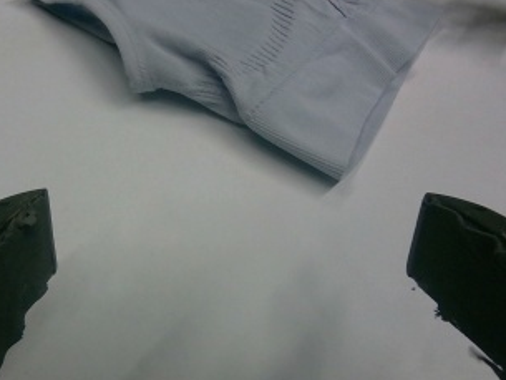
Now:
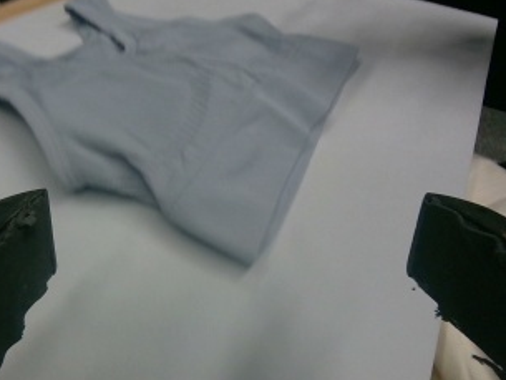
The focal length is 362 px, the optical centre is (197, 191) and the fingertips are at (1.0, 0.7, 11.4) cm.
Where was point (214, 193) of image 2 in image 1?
[297, 108]
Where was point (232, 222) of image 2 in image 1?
[316, 138]
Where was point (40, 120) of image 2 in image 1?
[116, 18]
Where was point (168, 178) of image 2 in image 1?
[249, 85]
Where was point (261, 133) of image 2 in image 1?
[345, 64]
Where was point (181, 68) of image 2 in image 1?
out of view
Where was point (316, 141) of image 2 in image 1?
[399, 86]
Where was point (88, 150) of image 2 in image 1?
[166, 49]
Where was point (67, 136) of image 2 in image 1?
[144, 34]
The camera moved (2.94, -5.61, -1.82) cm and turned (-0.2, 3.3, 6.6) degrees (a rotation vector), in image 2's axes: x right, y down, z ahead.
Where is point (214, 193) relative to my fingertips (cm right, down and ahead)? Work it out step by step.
In image 1: (297, 108)
Lens distortion: small
With the camera's turn undone = (297, 108) rotated by (0.2, -3.3, -6.6) degrees = (265, 98)
Shift in y = 98 - 193 = -95 px
Pixels from centre = 98 - 191 = -93 px
Depth = (focal length × move down - pixels from centre × move ahead) / shift = (362 × (-5.61) - (-93) × (-1.82)) / (-95) = (-2030.82 - 169.26) / (-95) = -2200.08 / (-95) = 23.2 cm
Right of the camera = (x - centre x) × depth / focal length = (214 - 197) × 23.2 / 362 = 1.1 cm
Down from the camera = (y - centre y) × depth / focal length = (193 - 191) × 23.2 / 362 = 0.1 cm
Offset = (right, down, depth) - fingertips = (1.1, 0.1, 23.2) - (1.0, 0.7, 11.4) = (0.1, -0.6, 11.8) cm
Would the fingertips close on that exact spot? no
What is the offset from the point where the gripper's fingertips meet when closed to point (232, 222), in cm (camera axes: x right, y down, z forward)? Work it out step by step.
In image 1: (316, 138)
Lens distortion: small
With the camera's turn undone = (316, 138) rotated by (0.2, -3.3, -6.6) degrees = (287, 126)
Shift in y = 126 - 222 = -96 px
Pixels from centre = 126 - 191 = -65 px
Depth = (focal length × move down - pixels from centre × move ahead) / shift = (362 × (-5.61) - (-65) × (-1.82)) / (-96) = (-2030.82 - 118.3) / (-96) = -2149.12 / (-96) = 22.4 cm
Right of the camera = (x - centre x) × depth / focal length = (232 - 197) × 22.4 / 362 = 2.2 cm
Down from the camera = (y - centre y) × depth / focal length = (222 - 191) × 22.4 / 362 = 1.9 cm
Offset = (right, down, depth) - fingertips = (2.2, 1.9, 22.4) - (1.0, 0.7, 11.4) = (1.2, 1.2, 11.0) cm
Would the fingertips close on that exact spot? no
